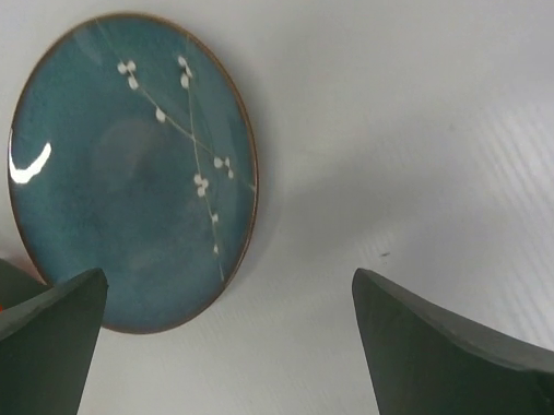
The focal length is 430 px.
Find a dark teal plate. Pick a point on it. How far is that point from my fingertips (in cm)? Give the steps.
Where the fingertips would meet: at (226, 279), depth ≈ 14.9 cm
Dark teal plate: at (133, 177), depth ≈ 30.6 cm
Forward = object depth − fingertip depth = 30.6 − 14.9 = 15.7 cm
Right of the fingertips ≈ -6.8 cm
Down from the fingertips ≈ -5.5 cm
Straight-line distance = √(forward² + right² + down²) = √(15.7² + (-6.8)² + (-5.5)²) = 18.0 cm
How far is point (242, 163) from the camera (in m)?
0.262
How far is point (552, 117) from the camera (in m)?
0.200
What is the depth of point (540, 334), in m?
0.212
